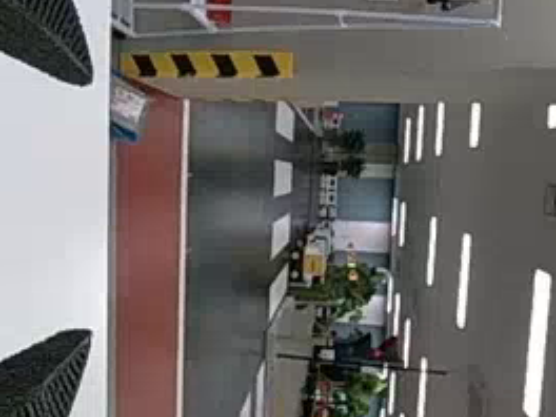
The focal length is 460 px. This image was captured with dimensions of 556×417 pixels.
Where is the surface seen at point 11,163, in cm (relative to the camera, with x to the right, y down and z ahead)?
(-21.4, -3.6, 36.3)

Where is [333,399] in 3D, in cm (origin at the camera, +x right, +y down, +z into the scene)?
(144.8, 495.9, 1184.8)

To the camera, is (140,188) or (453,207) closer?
(140,188)

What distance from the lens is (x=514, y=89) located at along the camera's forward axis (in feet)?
7.127

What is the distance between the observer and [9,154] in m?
0.359

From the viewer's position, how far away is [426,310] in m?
8.823

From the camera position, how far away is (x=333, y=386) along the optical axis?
12.268 meters

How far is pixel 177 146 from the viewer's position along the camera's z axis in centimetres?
295.0

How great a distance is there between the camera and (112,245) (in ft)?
7.292

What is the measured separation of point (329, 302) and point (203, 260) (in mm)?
5632

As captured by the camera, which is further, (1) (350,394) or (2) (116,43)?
(1) (350,394)

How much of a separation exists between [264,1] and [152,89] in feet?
2.984

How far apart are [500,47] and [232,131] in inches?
111.41

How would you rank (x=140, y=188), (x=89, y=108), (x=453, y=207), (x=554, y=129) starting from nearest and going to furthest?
(x=89, y=108) < (x=140, y=188) < (x=554, y=129) < (x=453, y=207)

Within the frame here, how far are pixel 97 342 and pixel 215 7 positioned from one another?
142.7 centimetres

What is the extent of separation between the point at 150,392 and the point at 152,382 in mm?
61

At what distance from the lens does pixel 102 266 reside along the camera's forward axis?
0.497m

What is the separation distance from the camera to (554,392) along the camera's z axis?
11.360ft

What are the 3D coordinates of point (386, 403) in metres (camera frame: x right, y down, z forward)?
(2.948, 5.307, 12.396)

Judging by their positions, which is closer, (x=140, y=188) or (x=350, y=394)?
(x=140, y=188)

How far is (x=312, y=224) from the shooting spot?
1277.9cm

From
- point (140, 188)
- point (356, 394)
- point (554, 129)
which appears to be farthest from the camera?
point (356, 394)

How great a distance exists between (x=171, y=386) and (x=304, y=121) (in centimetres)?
771.5
